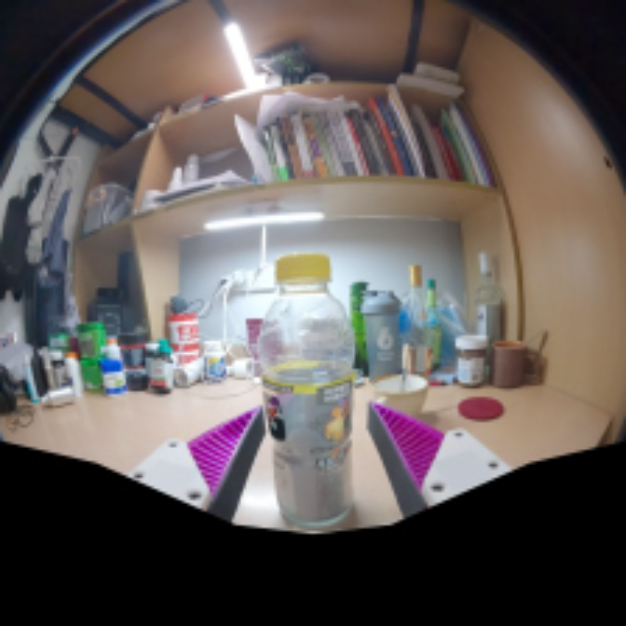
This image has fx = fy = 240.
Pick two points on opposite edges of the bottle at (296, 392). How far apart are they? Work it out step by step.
Actual size: about 5.8 cm
Edge pixels: (263, 394), (350, 389)
Size in pixels = sqrt((350 - 263)^2 + (394 - 389)^2) = 87 px
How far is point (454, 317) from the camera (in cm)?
58.0
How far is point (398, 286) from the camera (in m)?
0.83
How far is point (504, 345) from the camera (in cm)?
44.9
